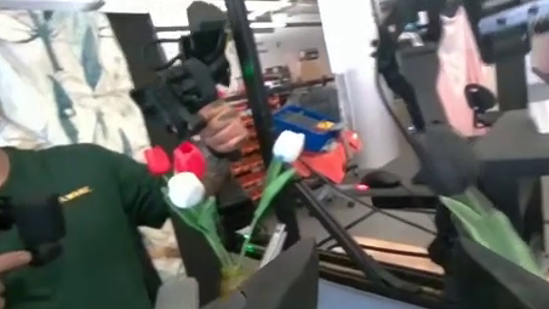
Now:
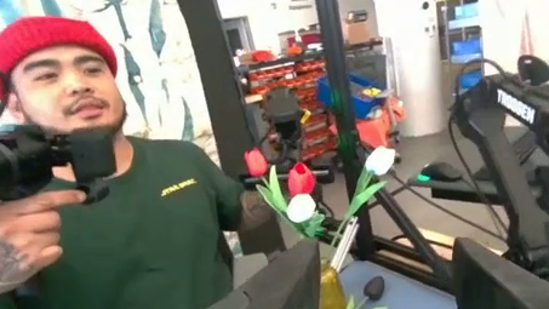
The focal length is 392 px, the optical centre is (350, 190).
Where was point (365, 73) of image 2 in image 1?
[320, 108]
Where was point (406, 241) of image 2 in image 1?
[339, 249]
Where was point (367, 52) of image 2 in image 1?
[321, 88]
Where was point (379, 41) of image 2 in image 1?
[332, 78]
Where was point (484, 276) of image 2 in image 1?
on the gripper
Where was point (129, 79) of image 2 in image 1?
[58, 112]
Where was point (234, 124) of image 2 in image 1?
hidden
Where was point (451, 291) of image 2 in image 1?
[384, 292]
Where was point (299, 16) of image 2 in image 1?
hidden
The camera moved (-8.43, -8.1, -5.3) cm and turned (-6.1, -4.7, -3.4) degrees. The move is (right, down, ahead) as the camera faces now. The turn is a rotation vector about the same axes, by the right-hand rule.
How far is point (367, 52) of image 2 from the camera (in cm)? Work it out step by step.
Same point in image 1: (321, 88)
Lens distortion: small
Without the rotation = (321, 88) rotated by (6.1, 4.7, 3.4) degrees = (360, 42)
Disparity in y = 42 − 52 = -10 px
Pixels from centre = 42 − 190 = -148 px
Depth = (focal length × move down − pixels from centre × move ahead) ÷ disparity = (392 × (-8.1) − (-148) × (-5.3)) ÷ (-10) = (-3175.2 − 784.4) ÷ (-10) = -3959.6 ÷ (-10) = 396.0 cm
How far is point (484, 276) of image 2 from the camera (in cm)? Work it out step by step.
Same point in image 1: it moves with the camera, so can't triangulate
Depth by eye ≈ 8.3 cm
